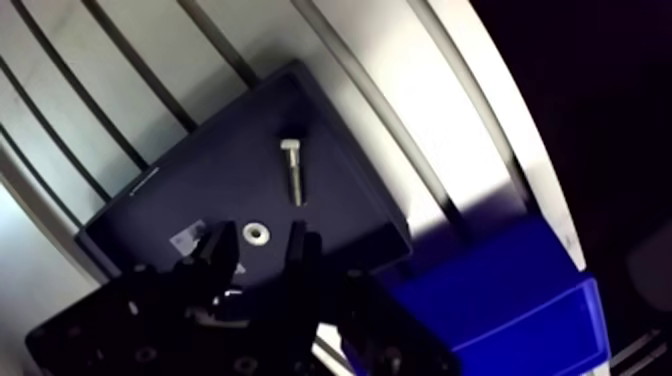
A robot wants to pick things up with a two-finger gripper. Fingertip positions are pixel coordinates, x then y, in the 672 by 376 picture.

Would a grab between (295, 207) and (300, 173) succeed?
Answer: No

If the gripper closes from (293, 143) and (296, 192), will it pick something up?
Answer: No

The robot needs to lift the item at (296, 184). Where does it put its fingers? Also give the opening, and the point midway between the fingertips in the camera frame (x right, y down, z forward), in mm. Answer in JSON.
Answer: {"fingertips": [[269, 169], [323, 168]], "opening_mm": 31, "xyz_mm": [-21, -17, 222]}

